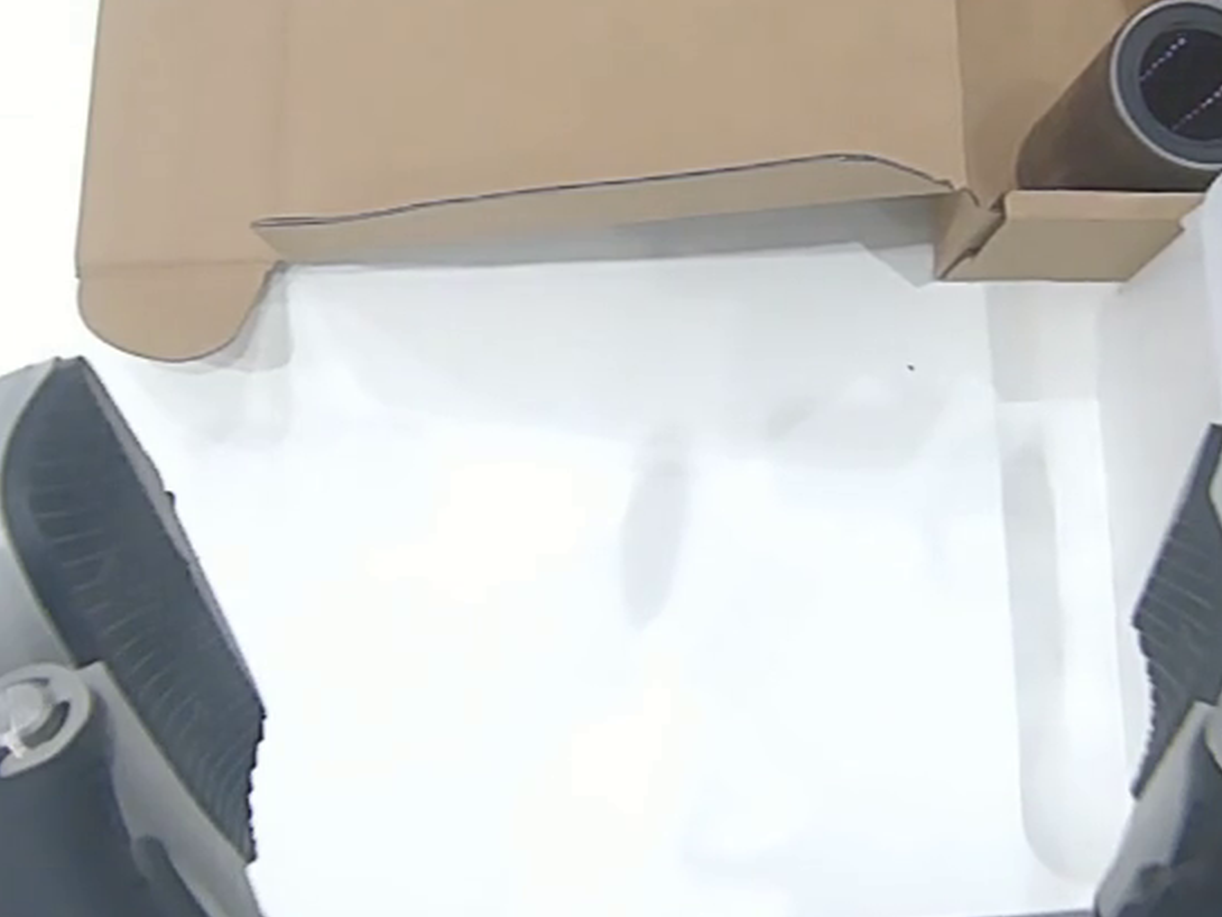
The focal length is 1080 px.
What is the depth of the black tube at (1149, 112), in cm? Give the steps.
True size ~ 5.0 cm
Endpoints: (1149, 7), (1149, 189)
Apparent size = 189 - 7 = 182 px
Depth = focal length * true size / apparent size = 1080 * 5.0 / 182 = 29.7 cm
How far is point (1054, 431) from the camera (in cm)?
34.1
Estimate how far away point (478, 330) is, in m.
0.341
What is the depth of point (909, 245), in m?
0.349
